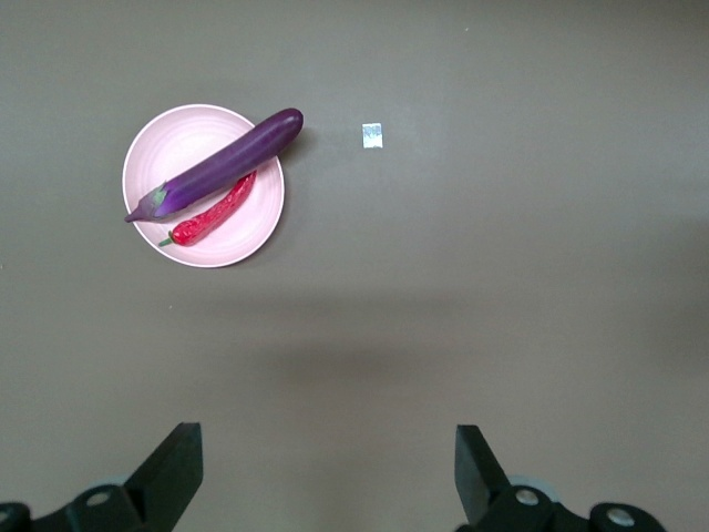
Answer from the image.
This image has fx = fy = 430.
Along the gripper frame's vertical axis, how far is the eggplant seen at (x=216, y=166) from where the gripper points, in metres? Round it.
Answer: Move the gripper 0.15 metres up.
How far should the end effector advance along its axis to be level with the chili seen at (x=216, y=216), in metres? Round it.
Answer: About 0.38 metres, forward only.
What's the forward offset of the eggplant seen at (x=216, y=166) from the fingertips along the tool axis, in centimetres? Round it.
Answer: 34 centimetres.
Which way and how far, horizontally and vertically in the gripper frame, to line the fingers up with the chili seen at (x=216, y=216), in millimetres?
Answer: Shift 167 millimetres to the left and 97 millimetres up.
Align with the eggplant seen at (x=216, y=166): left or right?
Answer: Easy: left.
